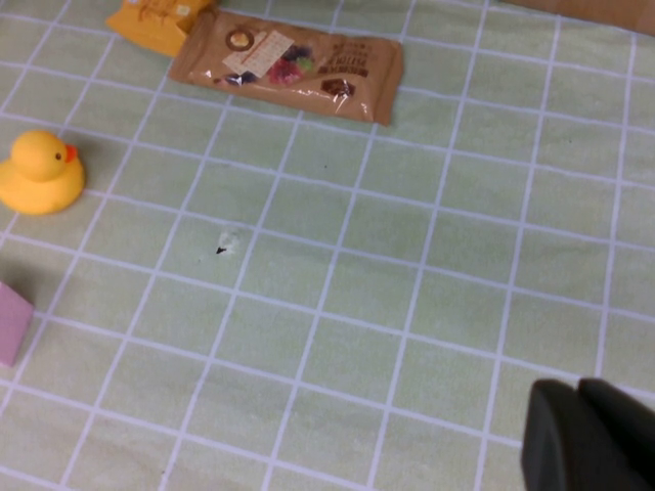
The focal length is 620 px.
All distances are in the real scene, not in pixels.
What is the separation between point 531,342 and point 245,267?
0.16 metres

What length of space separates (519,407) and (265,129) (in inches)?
8.63

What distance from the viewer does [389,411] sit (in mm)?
310

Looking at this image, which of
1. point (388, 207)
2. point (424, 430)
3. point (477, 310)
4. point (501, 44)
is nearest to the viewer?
point (424, 430)

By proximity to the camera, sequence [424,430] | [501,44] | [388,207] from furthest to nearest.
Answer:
1. [501,44]
2. [388,207]
3. [424,430]

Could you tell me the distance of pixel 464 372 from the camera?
316 mm

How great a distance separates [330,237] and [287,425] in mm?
106

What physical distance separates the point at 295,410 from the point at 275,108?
0.19 meters

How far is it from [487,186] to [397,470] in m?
0.17

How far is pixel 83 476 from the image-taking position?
0.31 metres

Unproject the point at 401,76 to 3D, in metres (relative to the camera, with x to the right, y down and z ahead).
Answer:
(0.049, -0.118, 0.398)

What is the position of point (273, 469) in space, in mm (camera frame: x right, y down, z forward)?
(-25, 101, 301)

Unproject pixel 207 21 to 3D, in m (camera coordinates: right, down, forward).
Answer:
(-0.077, -0.155, 0.408)

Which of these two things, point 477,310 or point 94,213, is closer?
point 477,310

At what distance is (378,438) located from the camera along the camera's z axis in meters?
0.30

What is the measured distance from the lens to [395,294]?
33.6cm

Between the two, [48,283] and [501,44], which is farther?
[501,44]

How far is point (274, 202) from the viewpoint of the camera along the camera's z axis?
1.198 ft

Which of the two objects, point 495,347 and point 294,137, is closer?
point 495,347

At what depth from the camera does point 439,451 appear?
300mm

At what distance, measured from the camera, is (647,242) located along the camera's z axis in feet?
1.11

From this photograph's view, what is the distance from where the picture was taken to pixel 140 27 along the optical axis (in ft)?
1.34

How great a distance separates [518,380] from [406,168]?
0.450ft
